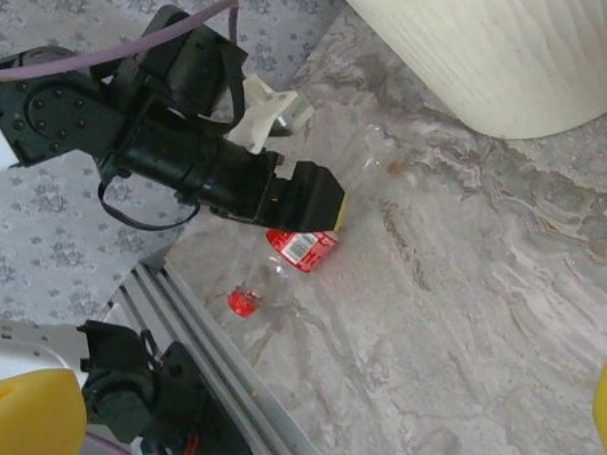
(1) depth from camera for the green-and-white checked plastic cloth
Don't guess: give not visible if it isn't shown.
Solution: not visible
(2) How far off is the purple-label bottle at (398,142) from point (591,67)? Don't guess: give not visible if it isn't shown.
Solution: not visible
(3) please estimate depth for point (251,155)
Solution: I'd estimate 42.1 cm.
